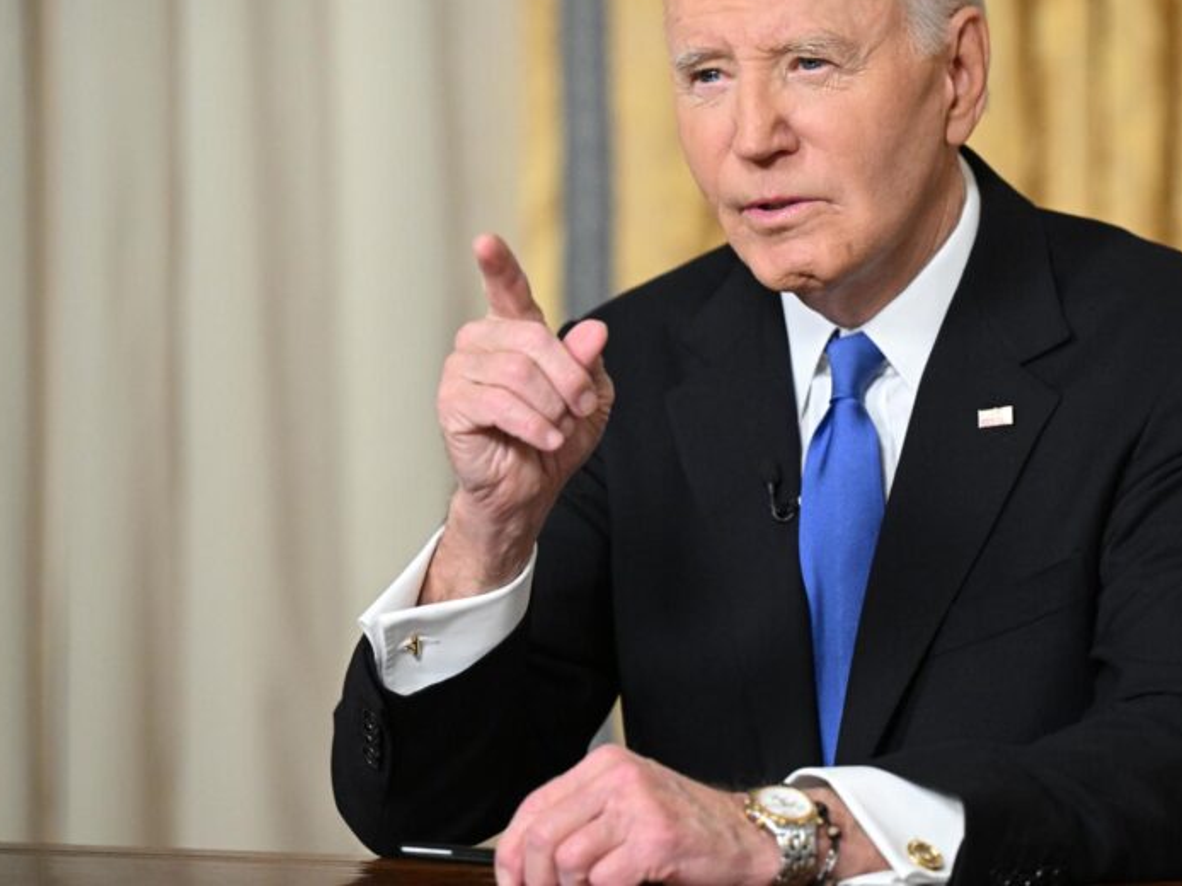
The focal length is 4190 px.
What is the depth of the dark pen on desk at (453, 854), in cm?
347.1
